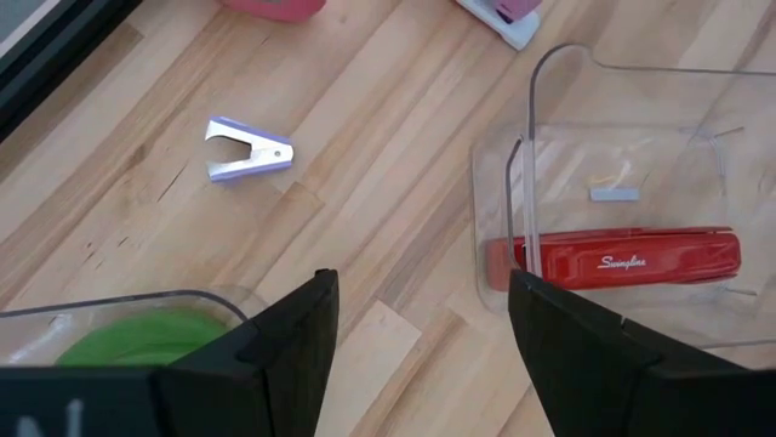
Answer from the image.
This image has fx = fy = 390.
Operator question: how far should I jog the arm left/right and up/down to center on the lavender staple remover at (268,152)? 9.2cm to the left and 1.0cm up, then it's aligned.
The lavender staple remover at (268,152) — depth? Depth: 25.8cm.
